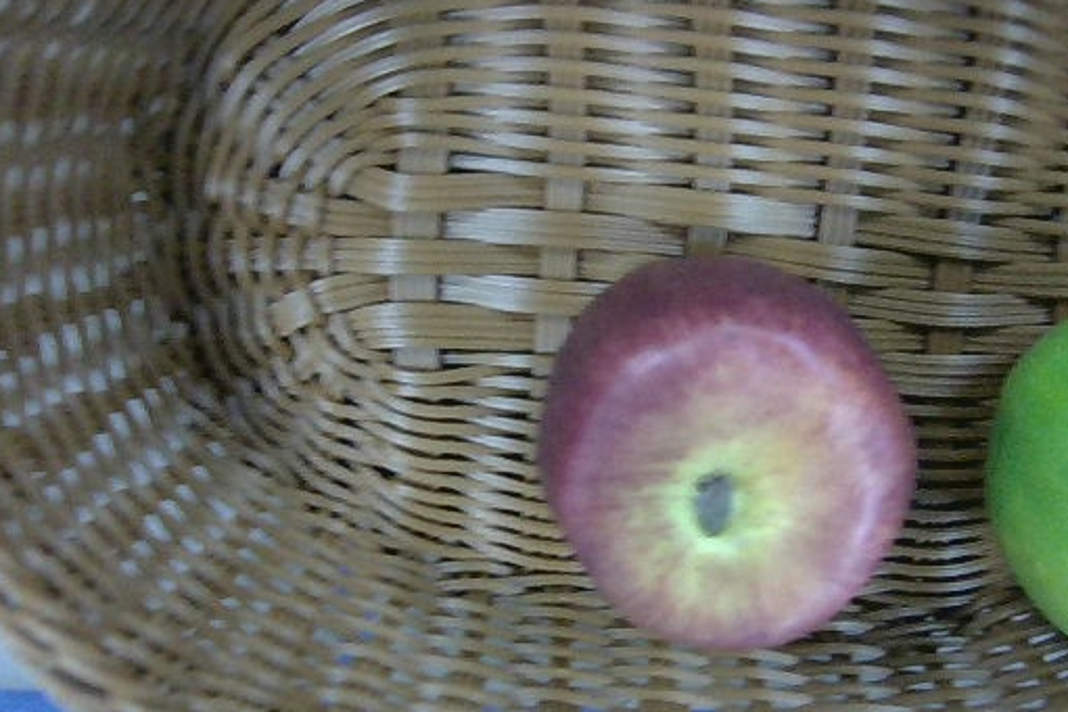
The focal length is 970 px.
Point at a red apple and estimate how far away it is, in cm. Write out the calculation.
Location: (728, 447)
Endpoints: (625, 276), (822, 625)
Span in the image = √((822 - 625)² + (625 - 276)²) = 401 px
Physical span ≈ 7.9 cm
Depth = focal length × physical span / span in the image = 970 × 7.9 / 401 = 19.1 cm
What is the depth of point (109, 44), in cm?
19.4
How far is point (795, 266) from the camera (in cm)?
23.4
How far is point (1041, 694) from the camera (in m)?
0.248
